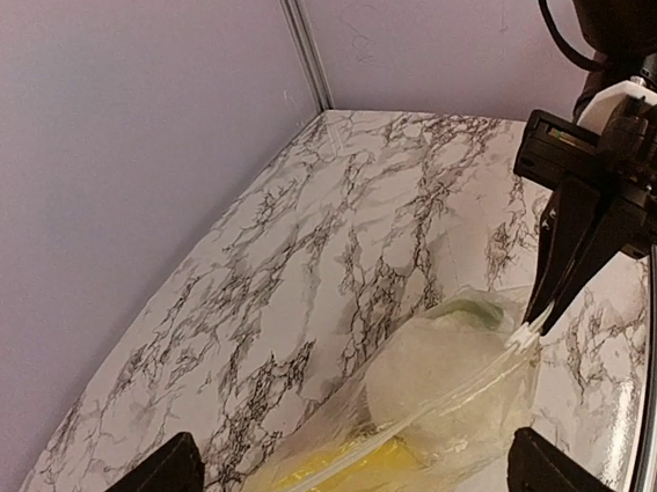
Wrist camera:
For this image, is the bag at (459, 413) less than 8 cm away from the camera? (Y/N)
N
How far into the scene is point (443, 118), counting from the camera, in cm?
74.8 cm
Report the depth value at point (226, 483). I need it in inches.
14.5 in
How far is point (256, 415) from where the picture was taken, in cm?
41.9 cm
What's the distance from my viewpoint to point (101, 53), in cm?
48.4 cm
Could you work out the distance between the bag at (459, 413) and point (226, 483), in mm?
308 mm
